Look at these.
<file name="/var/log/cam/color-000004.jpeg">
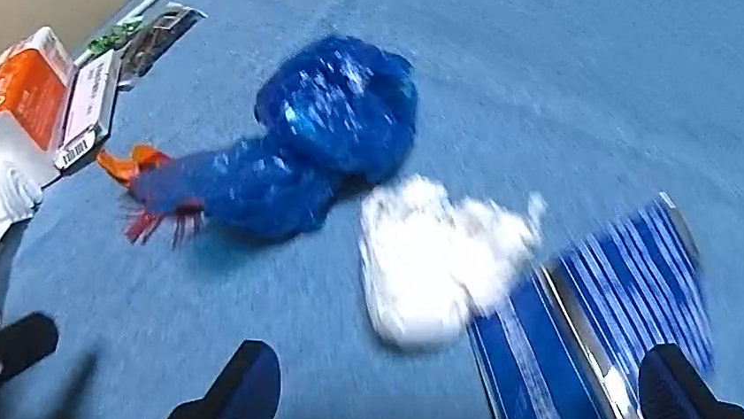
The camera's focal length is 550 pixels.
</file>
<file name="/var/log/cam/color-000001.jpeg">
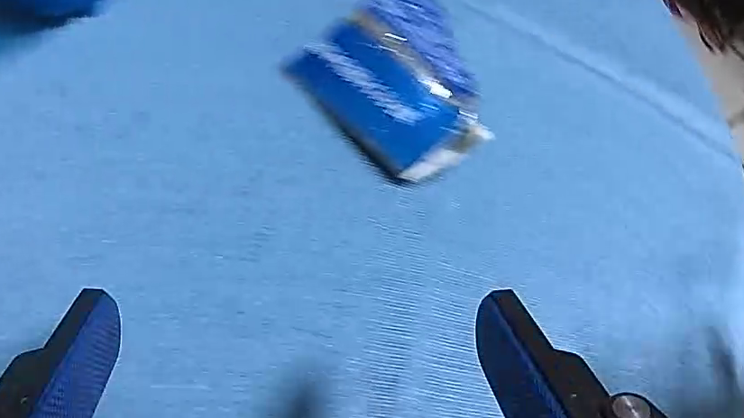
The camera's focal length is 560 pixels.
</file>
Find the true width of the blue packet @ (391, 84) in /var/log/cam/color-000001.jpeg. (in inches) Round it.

I'd estimate 3 inches.

